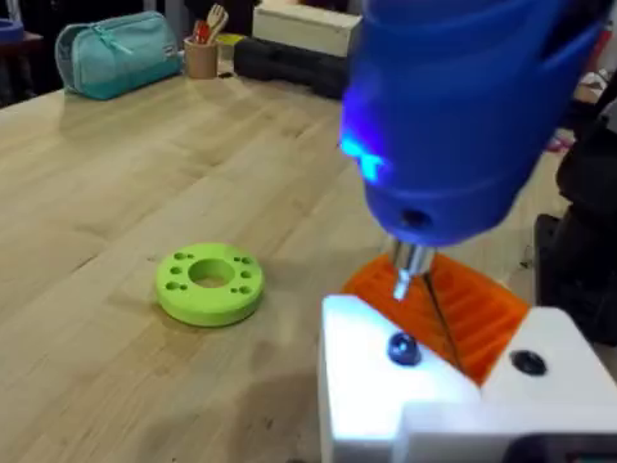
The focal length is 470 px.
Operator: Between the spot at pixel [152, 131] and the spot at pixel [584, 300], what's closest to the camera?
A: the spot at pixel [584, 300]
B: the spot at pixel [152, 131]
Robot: A
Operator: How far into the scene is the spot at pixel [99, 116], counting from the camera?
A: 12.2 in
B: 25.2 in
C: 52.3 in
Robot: B
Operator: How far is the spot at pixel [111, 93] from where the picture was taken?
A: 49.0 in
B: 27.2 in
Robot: B
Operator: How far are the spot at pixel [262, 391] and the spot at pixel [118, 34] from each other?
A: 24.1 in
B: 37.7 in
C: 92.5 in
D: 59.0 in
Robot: A
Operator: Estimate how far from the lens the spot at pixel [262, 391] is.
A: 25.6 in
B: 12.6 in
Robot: B
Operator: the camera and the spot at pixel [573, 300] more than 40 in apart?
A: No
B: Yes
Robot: A
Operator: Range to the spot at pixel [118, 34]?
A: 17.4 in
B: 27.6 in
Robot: B
